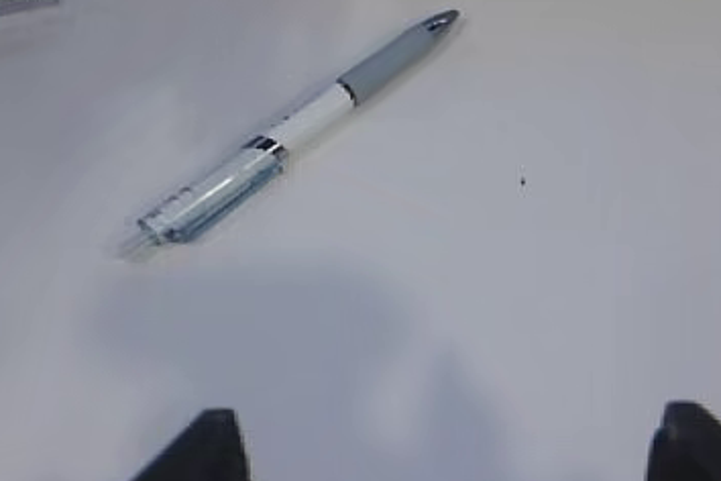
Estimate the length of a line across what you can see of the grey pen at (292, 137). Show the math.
Physical size ≈ 14.3 cm
Edge pixels: (134, 253), (459, 15)
Size in the image = sqrt((459 - 134)^2 + (253 - 15)^2) = 403 px
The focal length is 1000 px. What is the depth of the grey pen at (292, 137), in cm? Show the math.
Distance from the camera = focal length * physical size / size in the image = 1000 * 14.3 / 403 = 35.5 cm
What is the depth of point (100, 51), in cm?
36.1
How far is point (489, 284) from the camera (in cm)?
32.9
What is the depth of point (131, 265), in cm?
32.4
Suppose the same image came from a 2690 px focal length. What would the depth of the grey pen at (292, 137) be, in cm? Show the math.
Distance from the camera = focal length * physical size / size in the image = 2690 * 14.3 / 403 = 95.5 cm
